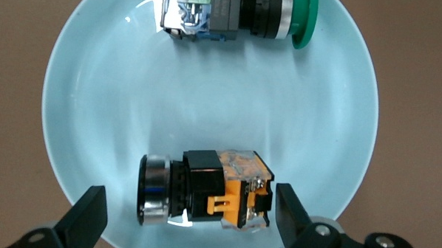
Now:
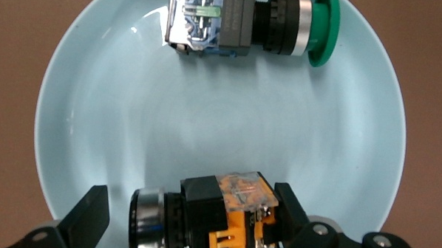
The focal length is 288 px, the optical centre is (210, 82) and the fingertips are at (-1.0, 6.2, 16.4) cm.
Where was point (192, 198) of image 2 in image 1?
[195, 167]
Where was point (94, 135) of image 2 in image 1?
[97, 114]
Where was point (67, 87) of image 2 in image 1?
[71, 70]
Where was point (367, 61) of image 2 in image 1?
[345, 44]
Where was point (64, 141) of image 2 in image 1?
[70, 120]
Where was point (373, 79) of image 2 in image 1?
[350, 60]
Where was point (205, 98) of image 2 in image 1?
[199, 79]
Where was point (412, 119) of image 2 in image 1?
[384, 97]
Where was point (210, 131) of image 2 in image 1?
[203, 109]
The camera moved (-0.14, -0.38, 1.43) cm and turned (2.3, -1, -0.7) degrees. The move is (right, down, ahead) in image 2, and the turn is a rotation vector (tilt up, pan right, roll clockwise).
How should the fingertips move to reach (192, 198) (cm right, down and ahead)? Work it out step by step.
In image 1: (195, 167)
Lens distortion: small
Without the rotation = (195, 167) rotated by (-2.3, 1, 0.7) degrees = (199, 179)
Parallax in y = 179 - 198 = -19 px
Pixels from centre = 179 - 82 = 97 px
Depth = (focal length * move down - pixels from centre * move ahead) / parallax = (288 * (-0.38) - 97 * 1.43) / (-19) = (-109.44 - 138.71) / (-19) = -248.15 / (-19) = 13.1 cm
Right of the camera = (x - centre x) * depth / focal length = (192 - 210) * 13.1 / 288 = -0.8 cm
Down from the camera = (y - centre y) * depth / focal length = (198 - 82) * 13.1 / 288 = 5.3 cm
Offset = (right, down, depth) - fingertips = (-0.8, 5.3, 13.1) - (-1.0, 6.2, 16.4) = (0.2, -0.9, -3.3) cm
Would closing now pinch that exact spot? maybe
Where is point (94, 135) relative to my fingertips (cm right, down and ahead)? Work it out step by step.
In image 1: (97, 114)
Lens distortion: small
Without the rotation = (97, 114) rotated by (-2.3, 1, 0.7) degrees = (102, 124)
Parallax in y = 124 - 135 = -11 px
Pixels from centre = 124 - 82 = 42 px
Depth = (focal length * move down - pixels from centre * move ahead) / parallax = (288 * (-0.38) - 42 * 1.43) / (-11) = (-109.44 - 60.06) / (-11) = -169.5 / (-11) = 15.4 cm
Right of the camera = (x - centre x) * depth / focal length = (94 - 210) * 15.4 / 288 = -6.2 cm
Down from the camera = (y - centre y) * depth / focal length = (135 - 82) * 15.4 / 288 = 2.8 cm
Offset = (right, down, depth) - fingertips = (-6.2, 2.8, 15.4) - (-1.0, 6.2, 16.4) = (-5.2, -3.4, -1.0) cm
Would closing now pinch that exact spot? no
